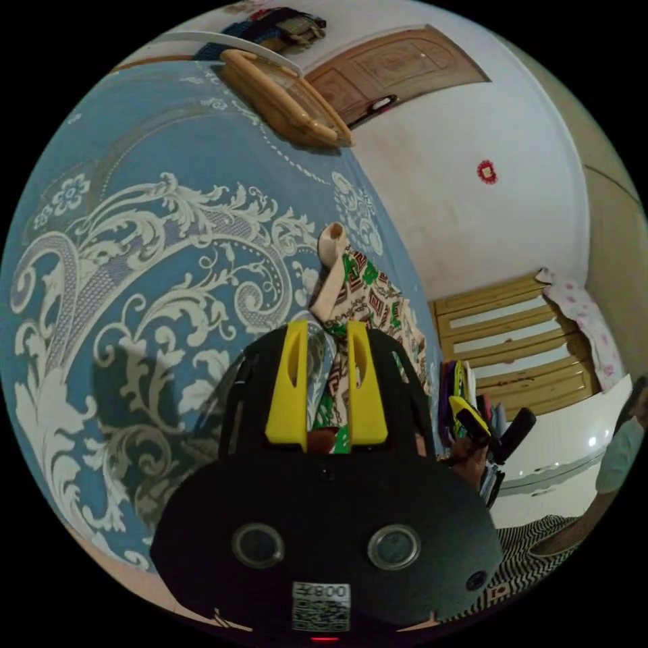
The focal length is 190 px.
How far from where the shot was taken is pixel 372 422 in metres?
0.066

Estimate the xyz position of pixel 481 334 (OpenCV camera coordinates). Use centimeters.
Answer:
(181.5, 5.6, 178.5)

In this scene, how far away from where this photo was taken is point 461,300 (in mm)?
2230

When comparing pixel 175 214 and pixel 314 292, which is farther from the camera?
pixel 314 292

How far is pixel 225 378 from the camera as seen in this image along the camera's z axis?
131mm

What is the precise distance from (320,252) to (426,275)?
8.223 ft

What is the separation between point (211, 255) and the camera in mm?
138

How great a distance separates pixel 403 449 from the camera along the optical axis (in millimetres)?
56

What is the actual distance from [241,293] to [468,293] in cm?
293.9

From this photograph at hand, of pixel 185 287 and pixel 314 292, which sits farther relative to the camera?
pixel 314 292

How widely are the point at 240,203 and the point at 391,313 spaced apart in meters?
0.364

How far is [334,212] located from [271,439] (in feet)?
1.242

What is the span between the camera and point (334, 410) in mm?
208

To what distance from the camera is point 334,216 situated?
1.062 feet

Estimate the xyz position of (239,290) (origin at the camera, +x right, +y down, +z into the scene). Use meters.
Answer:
(-0.076, -0.034, 0.155)

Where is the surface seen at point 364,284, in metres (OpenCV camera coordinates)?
(0.071, -0.086, 0.352)

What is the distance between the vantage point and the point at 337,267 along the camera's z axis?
0.237 m

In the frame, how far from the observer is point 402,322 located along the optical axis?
0.492 metres

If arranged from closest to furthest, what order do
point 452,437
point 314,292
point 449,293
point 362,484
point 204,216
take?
point 362,484
point 204,216
point 314,292
point 452,437
point 449,293

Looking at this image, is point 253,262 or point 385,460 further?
point 253,262

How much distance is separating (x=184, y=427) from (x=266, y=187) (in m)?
0.272

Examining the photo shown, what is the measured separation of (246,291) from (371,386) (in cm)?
13.6

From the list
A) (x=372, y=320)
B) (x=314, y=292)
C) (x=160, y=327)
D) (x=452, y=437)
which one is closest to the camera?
(x=160, y=327)
